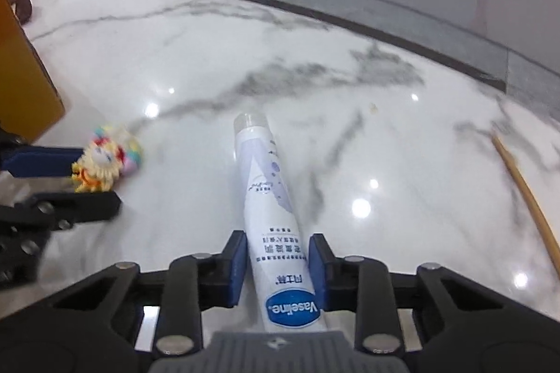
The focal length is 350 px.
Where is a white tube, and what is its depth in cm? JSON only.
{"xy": [279, 250], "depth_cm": 13.0}
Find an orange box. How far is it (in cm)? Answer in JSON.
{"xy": [6, 87], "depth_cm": 17.7}
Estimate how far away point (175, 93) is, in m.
0.238
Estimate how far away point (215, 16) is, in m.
0.295
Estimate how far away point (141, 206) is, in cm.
18.5
